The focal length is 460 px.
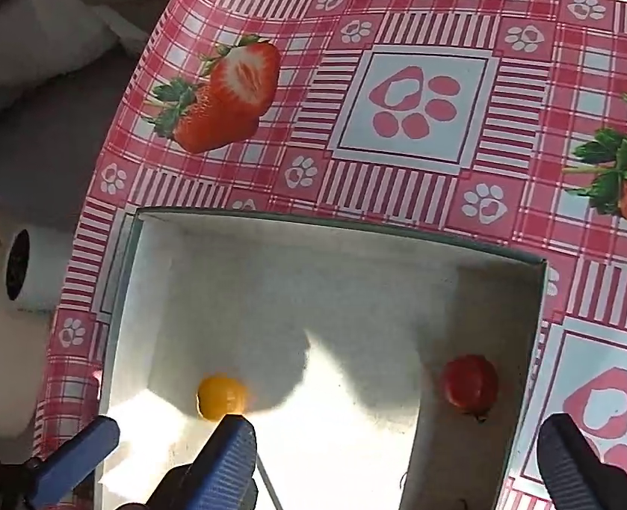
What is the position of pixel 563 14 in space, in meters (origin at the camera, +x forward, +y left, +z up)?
(0.191, -0.122, 0.130)

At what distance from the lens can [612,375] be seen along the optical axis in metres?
0.146

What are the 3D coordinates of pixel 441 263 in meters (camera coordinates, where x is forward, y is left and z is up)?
(0.187, -0.053, -0.003)

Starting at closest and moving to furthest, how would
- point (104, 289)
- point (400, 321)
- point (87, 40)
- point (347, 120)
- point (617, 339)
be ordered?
1. point (617, 339)
2. point (400, 321)
3. point (347, 120)
4. point (104, 289)
5. point (87, 40)

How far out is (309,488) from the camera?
19.6cm

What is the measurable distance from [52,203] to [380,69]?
4.414ft

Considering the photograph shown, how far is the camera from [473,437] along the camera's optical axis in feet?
0.546

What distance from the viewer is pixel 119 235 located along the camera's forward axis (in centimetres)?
27.2

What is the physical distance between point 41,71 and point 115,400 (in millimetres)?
1698

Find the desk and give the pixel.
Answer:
(557, 40)

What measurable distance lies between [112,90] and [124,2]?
0.498m

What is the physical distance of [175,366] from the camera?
253mm

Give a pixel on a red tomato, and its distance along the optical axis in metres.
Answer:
(471, 383), 0.158 metres

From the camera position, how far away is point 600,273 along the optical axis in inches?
6.26

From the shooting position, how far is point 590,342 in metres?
0.155

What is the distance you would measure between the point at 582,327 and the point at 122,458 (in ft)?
0.855

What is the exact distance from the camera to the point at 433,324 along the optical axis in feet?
0.611

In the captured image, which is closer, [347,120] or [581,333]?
[581,333]

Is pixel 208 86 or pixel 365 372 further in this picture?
pixel 208 86
